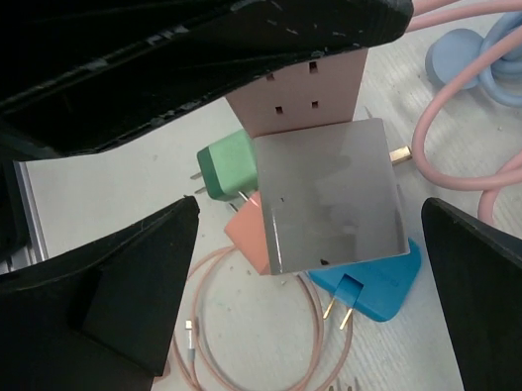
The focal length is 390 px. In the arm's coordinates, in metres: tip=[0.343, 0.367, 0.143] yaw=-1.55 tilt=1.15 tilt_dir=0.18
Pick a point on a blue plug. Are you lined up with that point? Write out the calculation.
Blue plug: at (371, 288)
Where the gripper would land, going straight down: (309, 207)
Error right in the picture ≈ 0.001 m
Error up in the picture ≈ -0.037 m
Picture right, in the arm's axes = (cos(yaw), sin(yaw)) = (cos(-1.55), sin(-1.55)) = (0.021, -1.000)
Picture up, in the arm's axes = (-sin(yaw), cos(yaw)) = (1.000, 0.021)
Move = error right × picture right + error up × picture up = 0.001 × (0.021, -1.000) + (-0.037) × (1.000, 0.021) = (-0.037, -0.002) m
Target = tip + move = (0.343, 0.367) + (-0.037, -0.002) = (0.306, 0.365) m
Distance to move = √((-0.037)² + (-0.002)²) = 0.037 m
Lined up (within 0.02 m)? 0.037 ≥ 0.02, so no
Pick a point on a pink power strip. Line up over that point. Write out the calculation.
Pink power strip: at (315, 94)
Where the gripper would land, going straight down: (309, 207)
Error right in the picture ≈ 0.015 m
Error up in the picture ≈ 0.030 m
Picture right, in the arm's axes = (cos(yaw), sin(yaw)) = (cos(-1.55), sin(-1.55)) = (0.021, -1.000)
Picture up, in the arm's axes = (-sin(yaw), cos(yaw)) = (1.000, 0.021)
Move = error right × picture right + error up × picture up = 0.015 × (0.021, -1.000) + 0.030 × (1.000, 0.021) = (0.030, -0.014) m
Target = tip + move = (0.343, 0.367) + (0.030, -0.014) = (0.373, 0.353) m
Distance to move = √(0.030² + (-0.014)²) = 0.033 m
Lined up before moving (within 0.02 m)? 0.033 ≥ 0.02, so no
